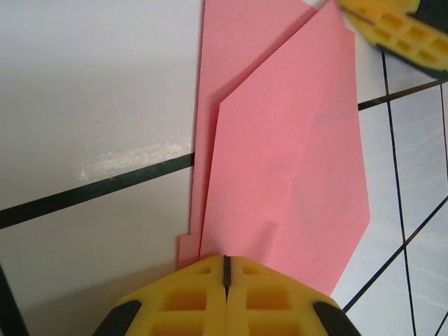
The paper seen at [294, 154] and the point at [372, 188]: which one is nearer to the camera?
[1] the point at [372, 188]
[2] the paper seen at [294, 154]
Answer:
2
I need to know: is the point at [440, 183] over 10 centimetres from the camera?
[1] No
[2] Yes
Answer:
2
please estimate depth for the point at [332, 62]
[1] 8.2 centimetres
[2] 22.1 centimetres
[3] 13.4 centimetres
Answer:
3
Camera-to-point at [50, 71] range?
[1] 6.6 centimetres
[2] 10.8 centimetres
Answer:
1
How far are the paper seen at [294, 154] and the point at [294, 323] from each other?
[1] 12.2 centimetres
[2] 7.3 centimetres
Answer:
2
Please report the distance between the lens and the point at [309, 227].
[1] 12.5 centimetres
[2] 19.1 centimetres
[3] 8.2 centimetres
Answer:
1
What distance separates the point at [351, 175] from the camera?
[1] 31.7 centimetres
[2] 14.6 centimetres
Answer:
2
